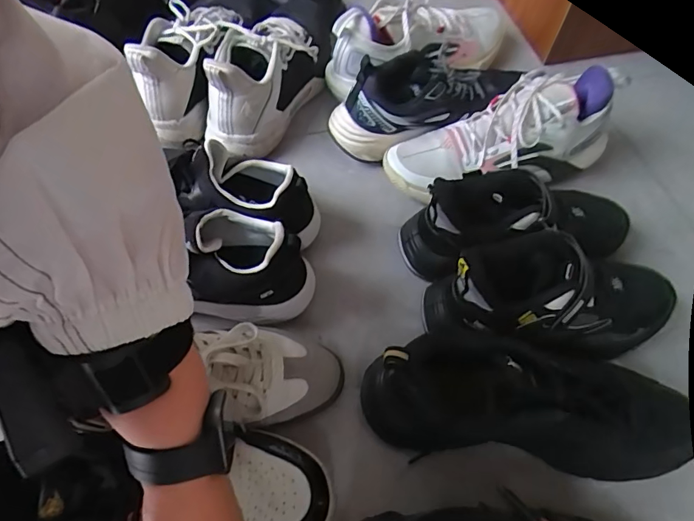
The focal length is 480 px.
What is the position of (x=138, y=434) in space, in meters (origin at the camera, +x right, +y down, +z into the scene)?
(-0.113, 0.095, 0.259)

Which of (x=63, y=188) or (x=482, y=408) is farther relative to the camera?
(x=482, y=408)

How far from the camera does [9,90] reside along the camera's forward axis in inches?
8.03

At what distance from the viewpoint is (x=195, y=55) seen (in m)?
0.614

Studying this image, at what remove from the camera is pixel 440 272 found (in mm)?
543

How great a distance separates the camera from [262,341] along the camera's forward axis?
0.466m

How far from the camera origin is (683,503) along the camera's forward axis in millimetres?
447

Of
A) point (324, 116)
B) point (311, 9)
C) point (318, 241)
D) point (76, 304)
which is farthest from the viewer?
point (311, 9)

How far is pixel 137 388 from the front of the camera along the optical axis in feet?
0.825

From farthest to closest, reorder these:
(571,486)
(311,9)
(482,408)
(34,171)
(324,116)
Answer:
(311,9) > (324,116) > (571,486) > (482,408) > (34,171)

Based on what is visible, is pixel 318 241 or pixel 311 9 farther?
pixel 311 9

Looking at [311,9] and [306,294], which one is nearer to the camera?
[306,294]

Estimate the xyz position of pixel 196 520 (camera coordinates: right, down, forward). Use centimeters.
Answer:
(-8.5, 14.7, 27.0)

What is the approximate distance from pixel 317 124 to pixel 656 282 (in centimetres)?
46.9

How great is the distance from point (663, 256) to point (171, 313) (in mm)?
599

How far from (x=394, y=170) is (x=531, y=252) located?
0.680ft

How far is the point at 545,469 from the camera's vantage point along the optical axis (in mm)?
452

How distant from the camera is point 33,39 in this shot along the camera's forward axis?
21.5 cm

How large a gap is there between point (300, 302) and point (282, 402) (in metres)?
0.114

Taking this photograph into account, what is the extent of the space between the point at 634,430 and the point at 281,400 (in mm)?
307

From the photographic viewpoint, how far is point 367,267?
0.572 metres

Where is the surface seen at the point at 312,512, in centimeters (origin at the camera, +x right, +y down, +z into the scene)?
(-2.9, 21.0, 39.6)

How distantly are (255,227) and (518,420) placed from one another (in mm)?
316
